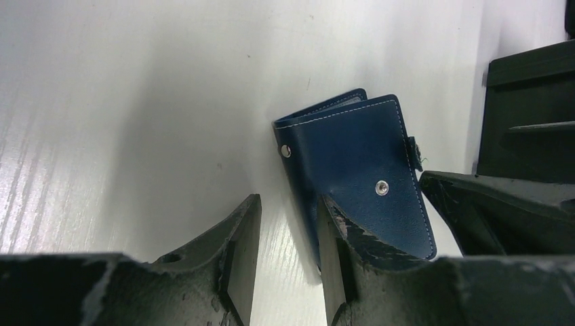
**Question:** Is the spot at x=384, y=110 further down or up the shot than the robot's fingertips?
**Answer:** The spot at x=384, y=110 is further up in the shot.

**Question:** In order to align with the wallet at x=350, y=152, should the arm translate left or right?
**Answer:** I'd say right.

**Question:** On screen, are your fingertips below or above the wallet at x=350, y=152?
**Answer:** In the photo, the fingertips are below the wallet at x=350, y=152.

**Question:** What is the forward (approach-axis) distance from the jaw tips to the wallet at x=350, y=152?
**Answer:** 0.028 m along the approach axis.

